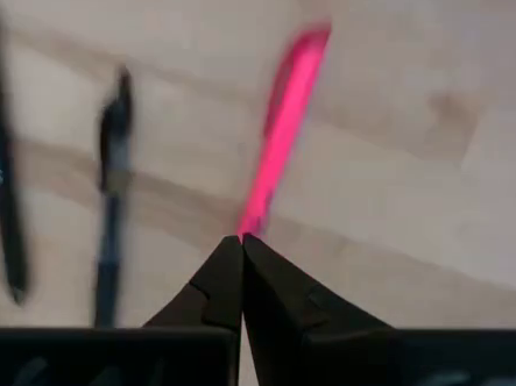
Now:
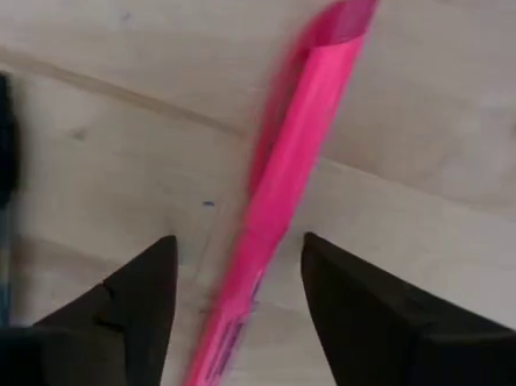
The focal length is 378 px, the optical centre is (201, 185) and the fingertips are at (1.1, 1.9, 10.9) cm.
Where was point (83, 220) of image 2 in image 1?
[168, 158]
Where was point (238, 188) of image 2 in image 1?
[257, 135]
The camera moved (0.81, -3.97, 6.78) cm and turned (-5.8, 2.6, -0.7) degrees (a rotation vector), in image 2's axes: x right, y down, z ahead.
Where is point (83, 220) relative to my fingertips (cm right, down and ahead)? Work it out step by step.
Same point in image 1: (168, 158)
Lens distortion: small
Corrected for the turn = (168, 158) rotated by (5.8, -2.6, 0.7) degrees = (151, 118)
Parallax in y = 118 - 220 = -102 px
Pixels from centre = 118 - 185 = -67 px
Depth = (focal length * move down - pixels from centre * move ahead) / parallax = (378 * (-3.97) - (-67) * 6.78) / (-102) = (-1500.66 - (-454.26)) / (-102) = -1046.4 / (-102) = 10.3 cm
Right of the camera = (x - centre x) * depth / focal length = (83 - 201) * 10.3 / 378 = -3.2 cm
Down from the camera = (y - centre y) * depth / focal length = (220 - 185) * 10.3 / 378 = 1.0 cm
From the fingertips = (right, down, depth) - fingertips = (-3.2, 1.0, 10.3) - (1.1, 1.9, 10.9) = (-4.3, -0.9, -0.6) cm
Would closing now pinch that exact spot? maybe
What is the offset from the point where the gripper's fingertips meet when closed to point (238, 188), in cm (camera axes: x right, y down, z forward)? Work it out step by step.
Same point in image 1: (257, 135)
Lens distortion: small
Corrected for the turn = (257, 135) rotated by (5.8, -2.6, 0.7) degrees = (241, 96)
Parallax in y = 96 - 188 = -92 px
Pixels from centre = 96 - 185 = -89 px
Depth = (focal length * move down - pixels from centre * move ahead) / parallax = (378 * (-3.97) - (-89) * 6.78) / (-92) = (-1500.66 - (-603.42)) / (-92) = -897.24 / (-92) = 9.8 cm
Right of the camera = (x - centre x) * depth / focal length = (238 - 201) * 9.8 / 378 = 1.0 cm
Down from the camera = (y - centre y) * depth / focal length = (188 - 185) * 9.8 / 378 = 0.1 cm
From the fingertips = (right, down, depth) - fingertips = (1.0, 0.1, 9.8) - (1.1, 1.9, 10.9) = (-0.1, -1.8, -1.1) cm
Would closing now pinch that exact spot? no
